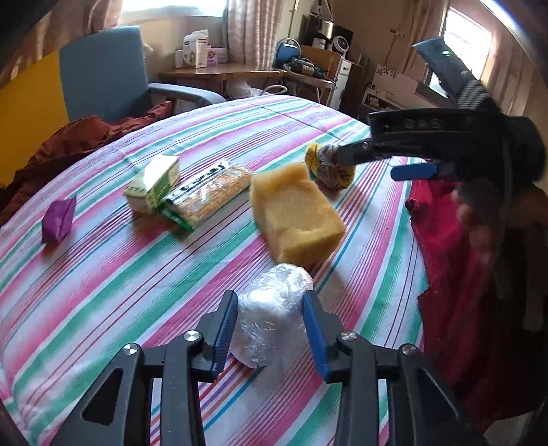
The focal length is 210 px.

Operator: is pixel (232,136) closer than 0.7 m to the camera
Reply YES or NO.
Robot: YES
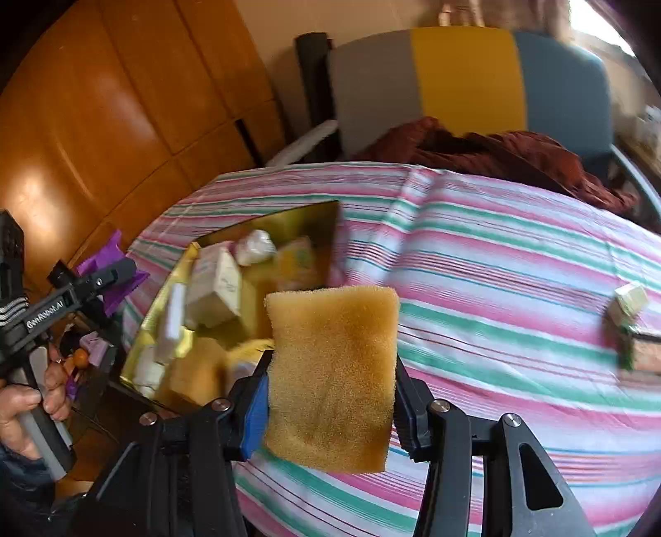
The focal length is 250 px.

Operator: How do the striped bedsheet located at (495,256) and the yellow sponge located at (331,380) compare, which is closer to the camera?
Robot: The yellow sponge
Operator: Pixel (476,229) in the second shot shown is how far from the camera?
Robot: 0.281 m
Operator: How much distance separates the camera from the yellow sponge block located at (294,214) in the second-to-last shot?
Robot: 0.155 m
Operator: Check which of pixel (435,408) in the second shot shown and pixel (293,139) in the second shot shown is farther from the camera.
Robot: Pixel (293,139) in the second shot shown
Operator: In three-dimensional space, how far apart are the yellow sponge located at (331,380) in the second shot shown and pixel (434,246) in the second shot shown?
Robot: 0.247 m
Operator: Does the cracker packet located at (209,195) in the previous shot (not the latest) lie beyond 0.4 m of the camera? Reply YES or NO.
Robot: NO
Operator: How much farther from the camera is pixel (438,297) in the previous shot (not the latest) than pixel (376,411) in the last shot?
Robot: 0.064 m
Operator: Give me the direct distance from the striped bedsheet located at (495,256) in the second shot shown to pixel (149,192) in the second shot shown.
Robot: 1.116 m
